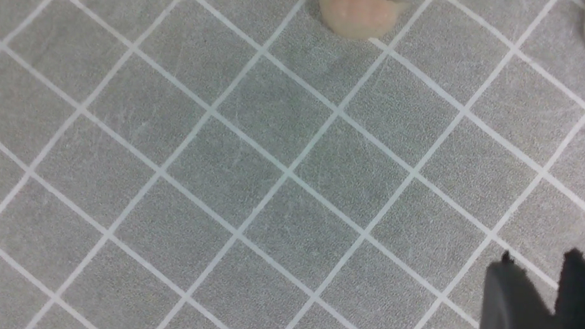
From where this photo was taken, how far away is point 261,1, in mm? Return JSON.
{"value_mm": 295}
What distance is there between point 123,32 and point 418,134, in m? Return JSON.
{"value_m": 0.159}
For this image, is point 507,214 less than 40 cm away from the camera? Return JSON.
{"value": true}
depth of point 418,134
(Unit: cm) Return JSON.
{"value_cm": 28.5}
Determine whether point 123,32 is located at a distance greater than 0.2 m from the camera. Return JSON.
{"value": true}
